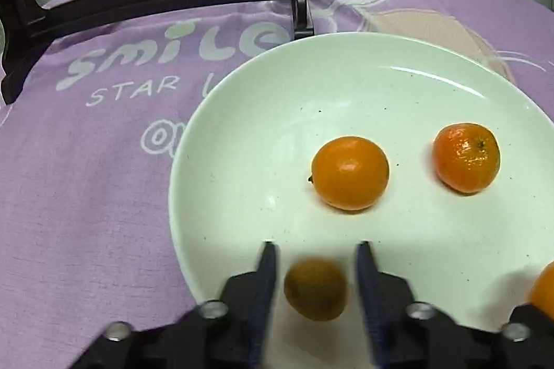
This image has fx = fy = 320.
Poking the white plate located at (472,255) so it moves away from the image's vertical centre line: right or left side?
left
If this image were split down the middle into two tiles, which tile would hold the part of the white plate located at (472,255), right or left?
right
